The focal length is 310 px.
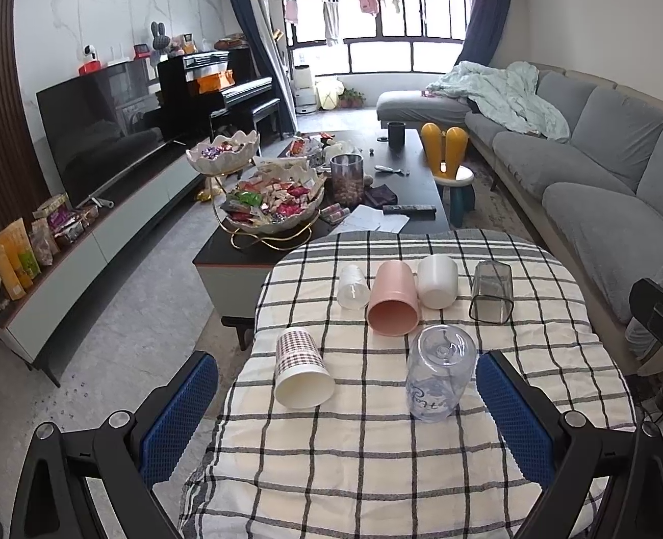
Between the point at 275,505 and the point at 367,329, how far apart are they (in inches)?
11.10

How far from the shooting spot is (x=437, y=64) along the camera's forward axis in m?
3.677

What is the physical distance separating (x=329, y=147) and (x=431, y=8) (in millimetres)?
3905

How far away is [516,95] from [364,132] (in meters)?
1.294

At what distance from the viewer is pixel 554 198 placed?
963mm

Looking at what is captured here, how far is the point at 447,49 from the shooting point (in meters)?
3.478

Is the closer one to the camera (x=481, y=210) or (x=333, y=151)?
(x=333, y=151)

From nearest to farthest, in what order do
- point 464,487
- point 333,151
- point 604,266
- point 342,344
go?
point 464,487 < point 342,344 < point 604,266 < point 333,151

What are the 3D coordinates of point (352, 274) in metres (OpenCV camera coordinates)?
(0.033, 0.007, 0.497)

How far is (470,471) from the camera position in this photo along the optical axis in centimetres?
27.4

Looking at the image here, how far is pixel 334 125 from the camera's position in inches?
130.77

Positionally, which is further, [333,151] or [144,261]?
[144,261]

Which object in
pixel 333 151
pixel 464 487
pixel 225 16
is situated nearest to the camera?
pixel 464 487

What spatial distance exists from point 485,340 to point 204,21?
353.3cm

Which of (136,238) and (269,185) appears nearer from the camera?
(269,185)

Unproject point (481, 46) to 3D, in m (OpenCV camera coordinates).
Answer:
(1.502, -2.286, 2.323)

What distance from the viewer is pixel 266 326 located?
0.485m

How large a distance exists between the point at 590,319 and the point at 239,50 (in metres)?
3.607

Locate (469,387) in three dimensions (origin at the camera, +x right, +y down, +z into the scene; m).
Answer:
(0.179, 0.156, 0.361)

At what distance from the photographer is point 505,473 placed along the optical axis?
0.855ft

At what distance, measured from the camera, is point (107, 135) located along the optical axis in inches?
56.70

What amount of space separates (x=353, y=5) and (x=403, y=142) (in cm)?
346.8

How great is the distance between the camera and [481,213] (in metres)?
1.577
